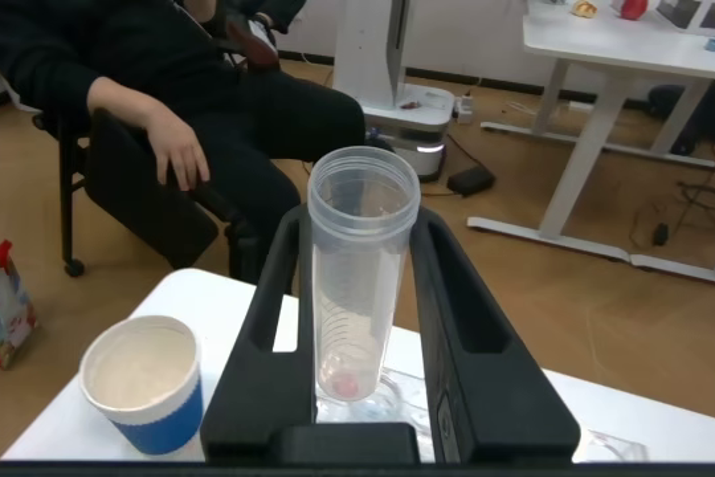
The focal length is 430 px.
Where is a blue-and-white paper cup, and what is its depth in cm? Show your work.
Location: (144, 384)
Edges: (83, 390), (198, 381)
Size in pixels = sqrt((198 - 83)**2 + (390 - 381)**2) = 115 px
Physical size ~ 7.1 cm
Distance = focal length * physical size / size in pixels = 430 * 7.1 / 115 = 26.5 cm
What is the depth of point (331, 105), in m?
1.19
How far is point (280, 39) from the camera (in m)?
3.24
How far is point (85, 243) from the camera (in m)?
1.58
